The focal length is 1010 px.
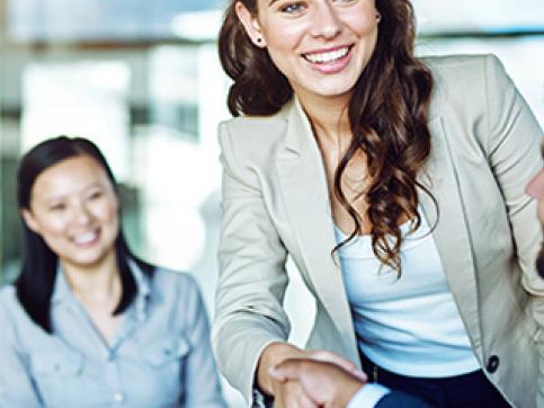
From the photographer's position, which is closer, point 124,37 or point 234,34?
point 234,34

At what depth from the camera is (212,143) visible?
262 inches

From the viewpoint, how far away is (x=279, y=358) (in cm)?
157

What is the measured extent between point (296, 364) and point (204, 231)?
5060 millimetres

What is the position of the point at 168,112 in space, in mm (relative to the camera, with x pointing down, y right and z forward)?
(-621, -702, 6840)

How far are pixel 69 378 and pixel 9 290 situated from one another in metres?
0.33

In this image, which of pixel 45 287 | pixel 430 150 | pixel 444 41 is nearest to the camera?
pixel 430 150

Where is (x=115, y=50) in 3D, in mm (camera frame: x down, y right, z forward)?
(-1099, -1120, 7216)

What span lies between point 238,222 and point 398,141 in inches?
13.4

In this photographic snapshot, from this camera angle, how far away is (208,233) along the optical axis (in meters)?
6.49

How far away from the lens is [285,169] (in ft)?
6.28

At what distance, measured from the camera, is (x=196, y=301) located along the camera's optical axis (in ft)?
8.81

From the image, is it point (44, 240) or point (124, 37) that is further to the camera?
point (124, 37)

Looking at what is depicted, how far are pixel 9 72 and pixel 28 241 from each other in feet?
15.4

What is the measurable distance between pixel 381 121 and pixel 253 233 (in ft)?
1.04

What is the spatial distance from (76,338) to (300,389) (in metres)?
1.22

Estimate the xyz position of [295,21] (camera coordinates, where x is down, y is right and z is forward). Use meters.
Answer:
(-0.32, 0.04, 1.77)

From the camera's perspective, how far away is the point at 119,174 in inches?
268

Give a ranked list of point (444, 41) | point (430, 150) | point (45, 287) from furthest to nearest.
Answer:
point (444, 41) > point (45, 287) > point (430, 150)

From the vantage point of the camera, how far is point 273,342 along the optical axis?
1643 millimetres

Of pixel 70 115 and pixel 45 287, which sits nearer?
pixel 45 287

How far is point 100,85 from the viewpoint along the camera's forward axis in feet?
23.3

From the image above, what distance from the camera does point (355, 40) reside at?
179 cm
